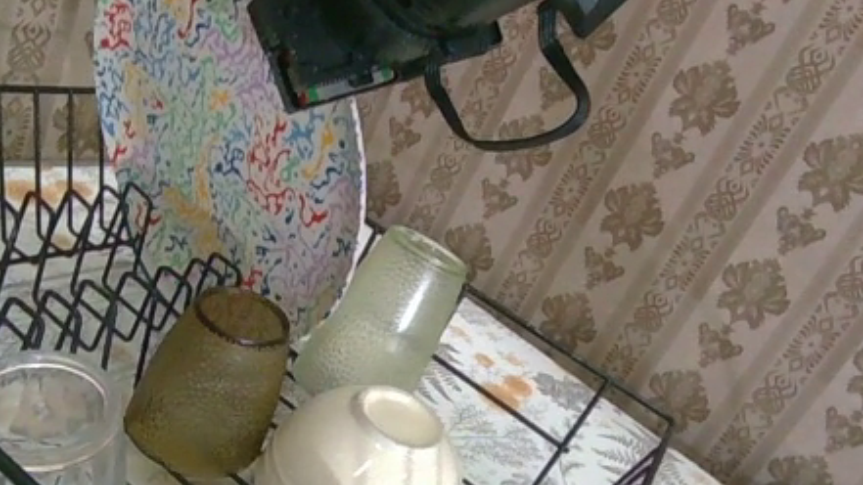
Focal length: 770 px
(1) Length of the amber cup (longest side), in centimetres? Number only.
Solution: 9.7
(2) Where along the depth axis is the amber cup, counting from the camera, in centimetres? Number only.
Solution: 37.2
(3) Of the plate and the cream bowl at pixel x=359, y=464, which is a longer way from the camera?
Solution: plate
